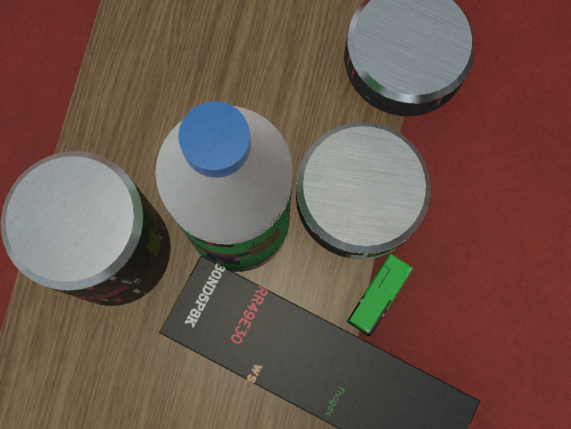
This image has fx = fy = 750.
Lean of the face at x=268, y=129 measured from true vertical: 29 degrees
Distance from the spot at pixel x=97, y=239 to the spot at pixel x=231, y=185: 9cm
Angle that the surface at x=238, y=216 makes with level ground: 61 degrees
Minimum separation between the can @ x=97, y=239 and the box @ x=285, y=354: 2cm
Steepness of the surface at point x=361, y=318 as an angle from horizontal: 0 degrees
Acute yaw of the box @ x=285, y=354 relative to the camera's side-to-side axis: 27 degrees
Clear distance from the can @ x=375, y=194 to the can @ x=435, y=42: 2cm
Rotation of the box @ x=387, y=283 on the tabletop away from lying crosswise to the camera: 57 degrees
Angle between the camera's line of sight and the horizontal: 79 degrees
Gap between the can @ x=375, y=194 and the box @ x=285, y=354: 4cm
